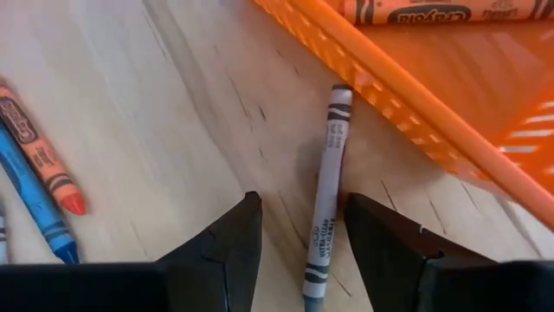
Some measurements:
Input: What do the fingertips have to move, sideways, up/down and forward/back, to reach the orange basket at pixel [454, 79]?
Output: 5.4 centimetres right; 4.6 centimetres up; 1.2 centimetres forward
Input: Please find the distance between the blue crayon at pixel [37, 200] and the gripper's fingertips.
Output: around 12.1 centimetres
